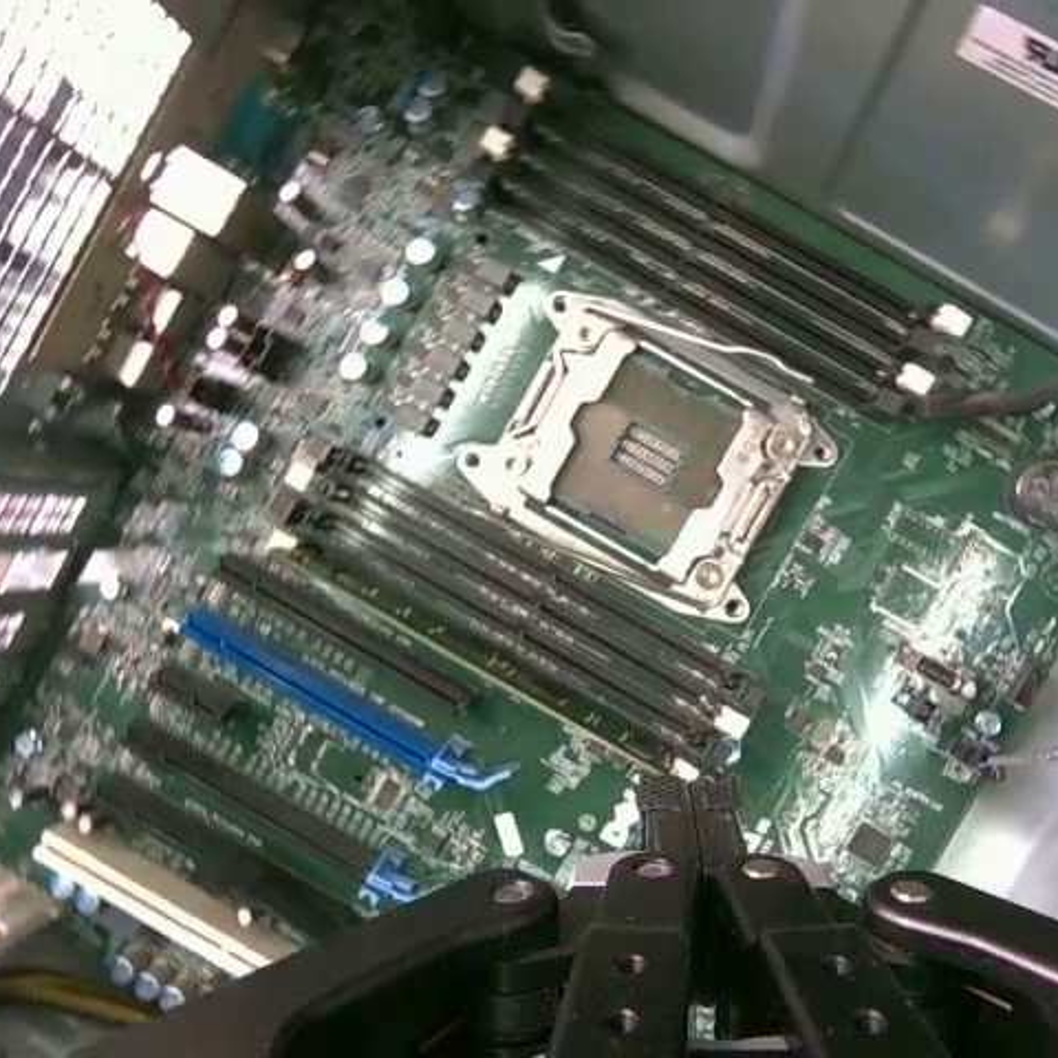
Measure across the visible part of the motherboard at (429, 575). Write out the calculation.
Actual span ≈ 28.9 cm
Endpoints: (142, 432), (949, 835)
Span in the image = √((949 - 142)² + (835 - 432)²) = 902 px
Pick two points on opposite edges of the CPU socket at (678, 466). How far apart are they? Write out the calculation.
Actual span ≈ 8.4 cm
Endpoints: (531, 384), (768, 516)
Span in the image = √((768 - 531)² + (516 - 384)²) = 271 px
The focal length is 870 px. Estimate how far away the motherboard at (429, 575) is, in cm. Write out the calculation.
Depth = focal length × actual span / span in the image = 870 × 28.9 / 902 = 27.9 cm
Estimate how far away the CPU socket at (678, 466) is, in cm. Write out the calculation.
Depth = focal length × actual span / span in the image = 870 × 8.4 / 271 = 27.0 cm
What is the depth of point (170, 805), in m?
0.278
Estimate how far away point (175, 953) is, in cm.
28.0
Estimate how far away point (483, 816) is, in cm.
27.8
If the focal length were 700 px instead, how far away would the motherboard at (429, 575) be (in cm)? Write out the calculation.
Depth = focal length × actual span / span in the image = 700 × 28.9 / 902 = 22.4 cm
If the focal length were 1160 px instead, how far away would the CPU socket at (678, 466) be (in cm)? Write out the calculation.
Depth = focal length × actual span / span in the image = 1160 × 8.4 / 271 = 36.0 cm
